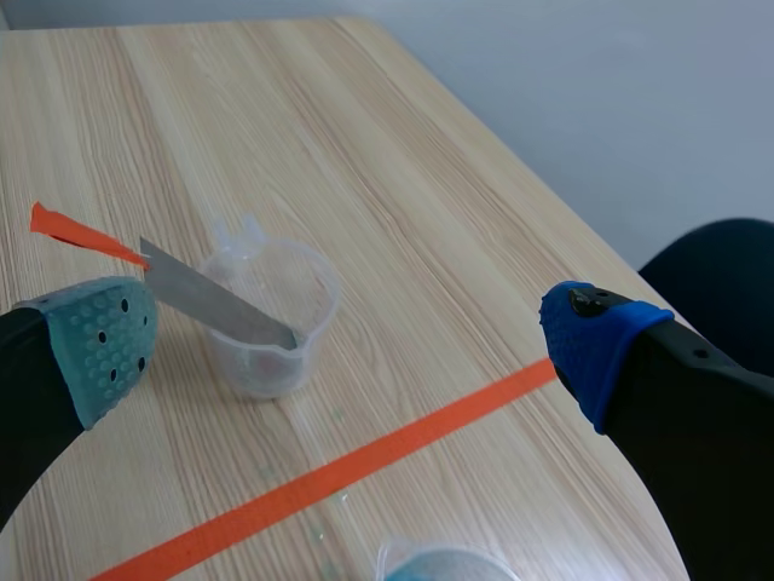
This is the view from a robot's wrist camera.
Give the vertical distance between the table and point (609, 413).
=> 262 millimeters
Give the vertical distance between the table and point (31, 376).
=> 261 millimeters
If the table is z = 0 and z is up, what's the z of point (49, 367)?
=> 260 millimeters
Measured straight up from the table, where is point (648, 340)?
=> 283 millimeters
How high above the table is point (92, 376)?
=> 250 millimeters
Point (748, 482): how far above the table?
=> 286 millimeters
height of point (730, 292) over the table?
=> 17 millimeters
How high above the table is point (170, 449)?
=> 0 millimeters
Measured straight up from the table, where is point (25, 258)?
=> 0 millimeters
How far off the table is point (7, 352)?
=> 268 millimeters
